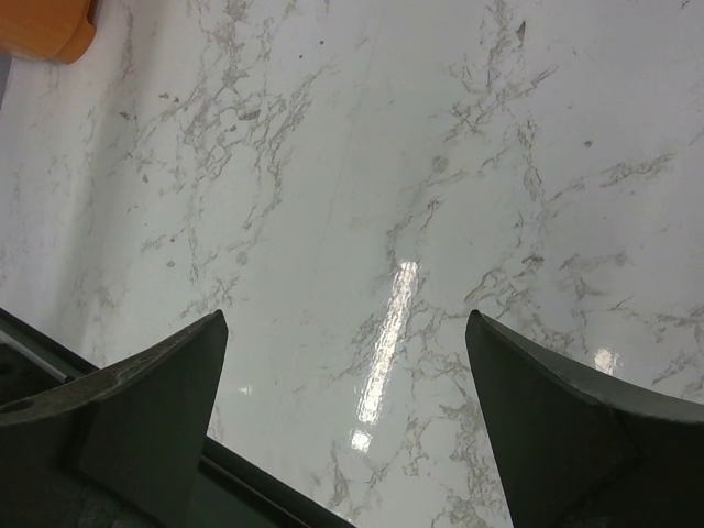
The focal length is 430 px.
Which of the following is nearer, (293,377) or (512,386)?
(512,386)

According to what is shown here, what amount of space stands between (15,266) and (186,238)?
1.042 feet

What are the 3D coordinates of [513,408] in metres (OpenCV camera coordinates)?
(0.042, 0.037, 0.109)

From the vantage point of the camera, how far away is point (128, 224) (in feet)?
1.544

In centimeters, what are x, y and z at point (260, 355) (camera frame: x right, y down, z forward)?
(-7.9, 8.0, 37.7)

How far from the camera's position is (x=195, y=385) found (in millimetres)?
121

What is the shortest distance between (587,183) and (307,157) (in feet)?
0.710

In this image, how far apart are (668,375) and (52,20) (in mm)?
670

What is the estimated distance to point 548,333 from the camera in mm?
275

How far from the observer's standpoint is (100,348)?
476mm

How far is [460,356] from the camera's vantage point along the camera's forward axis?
0.983 feet

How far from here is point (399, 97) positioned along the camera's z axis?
33.6 cm

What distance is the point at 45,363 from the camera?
0.518 meters

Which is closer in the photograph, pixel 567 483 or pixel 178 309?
pixel 567 483

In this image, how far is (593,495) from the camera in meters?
0.073

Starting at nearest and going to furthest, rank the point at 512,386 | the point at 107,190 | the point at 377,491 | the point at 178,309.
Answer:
the point at 512,386
the point at 377,491
the point at 178,309
the point at 107,190

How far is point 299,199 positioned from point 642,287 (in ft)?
0.843

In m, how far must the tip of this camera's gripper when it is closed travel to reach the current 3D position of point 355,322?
0.191

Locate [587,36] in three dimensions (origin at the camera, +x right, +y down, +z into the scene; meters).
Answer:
(0.156, -0.150, 0.279)

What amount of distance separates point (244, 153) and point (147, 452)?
0.347m

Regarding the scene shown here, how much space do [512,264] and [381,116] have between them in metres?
0.155

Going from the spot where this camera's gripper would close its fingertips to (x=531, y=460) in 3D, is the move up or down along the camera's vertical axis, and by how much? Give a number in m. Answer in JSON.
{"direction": "down", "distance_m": 0.024}

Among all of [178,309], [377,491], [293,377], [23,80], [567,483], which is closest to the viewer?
[567,483]

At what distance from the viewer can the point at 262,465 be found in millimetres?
367

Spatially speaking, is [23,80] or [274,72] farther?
[23,80]

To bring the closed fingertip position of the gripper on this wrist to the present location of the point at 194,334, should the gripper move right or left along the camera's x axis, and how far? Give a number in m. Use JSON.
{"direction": "left", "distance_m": 0.042}

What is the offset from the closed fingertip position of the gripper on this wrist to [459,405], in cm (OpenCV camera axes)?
(7.8, 7.7, 14.9)
